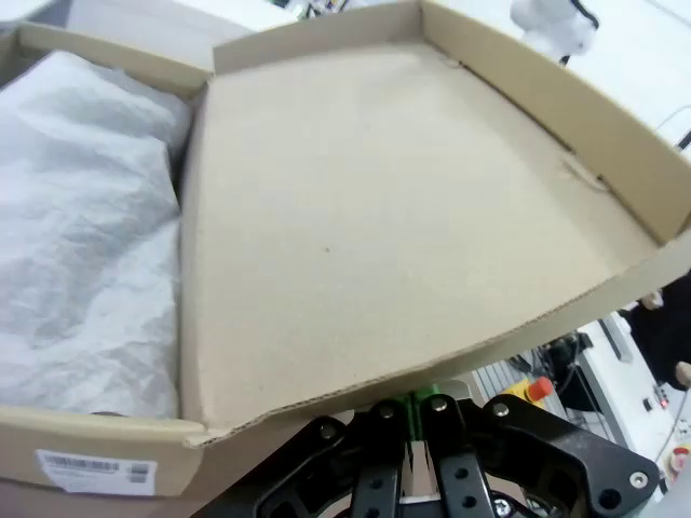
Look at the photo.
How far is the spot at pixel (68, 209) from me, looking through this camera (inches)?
7.2
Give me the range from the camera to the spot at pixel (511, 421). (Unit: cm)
9.2
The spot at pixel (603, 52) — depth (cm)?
164.9
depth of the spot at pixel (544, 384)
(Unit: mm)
618
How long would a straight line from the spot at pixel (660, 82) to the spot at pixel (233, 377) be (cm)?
231.8
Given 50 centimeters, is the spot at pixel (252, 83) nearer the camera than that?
yes
